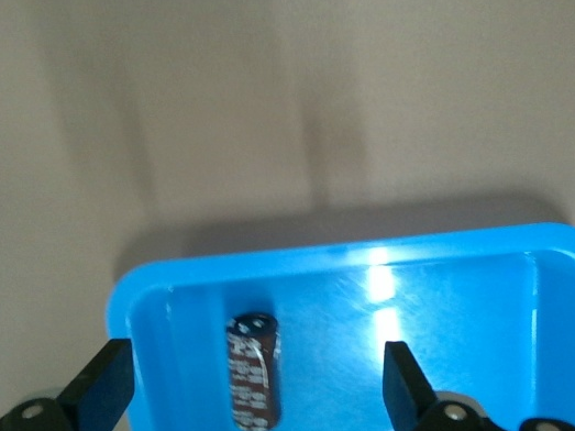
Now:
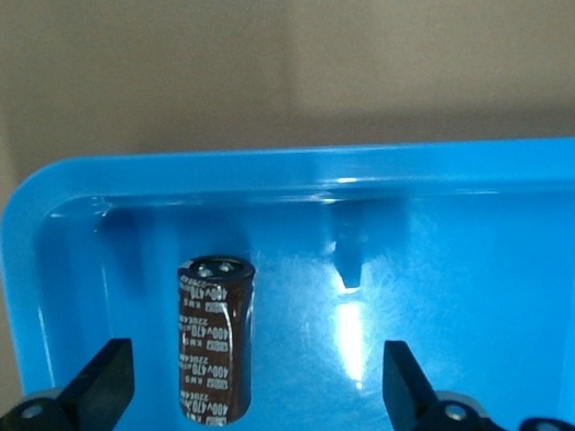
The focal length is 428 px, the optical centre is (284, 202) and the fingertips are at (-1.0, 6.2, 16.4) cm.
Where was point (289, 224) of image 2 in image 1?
[301, 289]
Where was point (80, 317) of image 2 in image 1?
[161, 365]
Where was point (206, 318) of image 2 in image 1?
[246, 361]
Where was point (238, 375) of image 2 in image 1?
[272, 397]
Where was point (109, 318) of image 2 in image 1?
[179, 362]
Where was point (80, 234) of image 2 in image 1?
[157, 310]
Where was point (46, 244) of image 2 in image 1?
[136, 317]
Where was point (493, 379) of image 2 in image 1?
[469, 385]
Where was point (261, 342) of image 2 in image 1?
[287, 371]
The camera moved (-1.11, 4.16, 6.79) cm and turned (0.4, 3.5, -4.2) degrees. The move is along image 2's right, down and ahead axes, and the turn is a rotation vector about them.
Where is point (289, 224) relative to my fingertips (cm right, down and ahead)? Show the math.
Match in image 1: (301, 289)
Lens distortion: small
Without the rotation = (301, 289) rotated by (-0.4, -3.5, 4.2) degrees = (268, 292)
Parallax in y = 292 - 224 = 68 px
Pixels from centre = 292 - 202 = 90 px
Depth = (focal length · move down - pixels from centre · move ahead) / parallax = (428 · 4.16 - 90 · 6.79) / 68 = (1780.48 - 611.1) / 68 = 1169.38 / 68 = 17.2 cm
Right of the camera = (x - centre x) · depth / focal length = (289 - 284) · 17.2 / 428 = 0.2 cm
Down from the camera = (y - centre y) · depth / focal length = (224 - 202) · 17.2 / 428 = 0.9 cm
From the fingertips = (right, down, depth) - fingertips = (0.2, 0.9, 17.2) - (-1.0, 6.2, 16.4) = (1.2, -5.3, 0.8) cm
Between the fingers? no
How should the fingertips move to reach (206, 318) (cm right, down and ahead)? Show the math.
Match in image 1: (246, 361)
Lens distortion: small
Without the rotation = (246, 361) rotated by (-0.4, -3.5, 4.2) degrees = (208, 362)
Parallax in y = 362 - 318 = 44 px
Pixels from centre = 362 - 202 = 160 px
Depth = (focal length · move down - pixels from centre · move ahead) / parallax = (428 · 4.16 - 160 · 6.79) / 44 = (1780.48 - 1086.4) / 44 = 694.08 / 44 = 15.8 cm
Right of the camera = (x - centre x) · depth / focal length = (206 - 284) · 15.8 / 428 = -2.9 cm
Down from the camera = (y - centre y) · depth / focal length = (318 - 202) · 15.8 / 428 = 4.3 cm
From the fingertips = (right, down, depth) - fingertips = (-2.9, 4.3, 15.8) - (-1.0, 6.2, 16.4) = (-1.9, -1.9, -0.6) cm
Between the fingers? no
